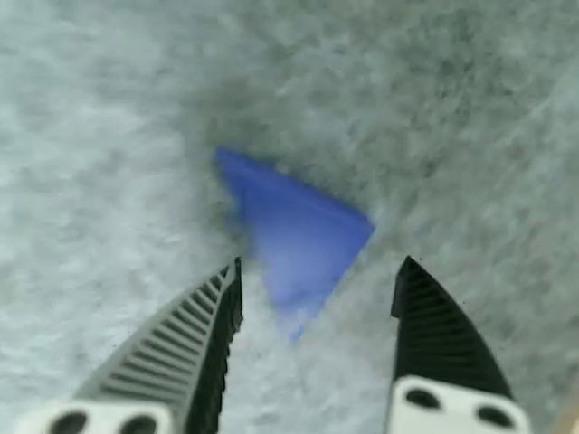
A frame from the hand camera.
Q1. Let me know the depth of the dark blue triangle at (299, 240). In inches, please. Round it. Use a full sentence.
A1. The dark blue triangle at (299, 240) sits 5 inches from the camera.

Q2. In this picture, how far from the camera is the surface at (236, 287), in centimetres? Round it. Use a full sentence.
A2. The distance between the lens and the surface at (236, 287) is 12 centimetres.

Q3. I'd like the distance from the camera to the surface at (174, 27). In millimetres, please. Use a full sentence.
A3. Looking through the camera, the surface at (174, 27) is about 98 millimetres away.

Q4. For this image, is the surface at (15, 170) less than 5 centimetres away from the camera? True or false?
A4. false

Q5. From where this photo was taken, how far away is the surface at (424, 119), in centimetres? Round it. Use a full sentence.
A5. The z-distance from the camera to the surface at (424, 119) is 11 centimetres.

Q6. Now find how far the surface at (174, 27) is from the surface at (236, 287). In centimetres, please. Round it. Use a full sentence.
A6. Going straight from the surface at (236, 287) to the surface at (174, 27) covers 7 centimetres.

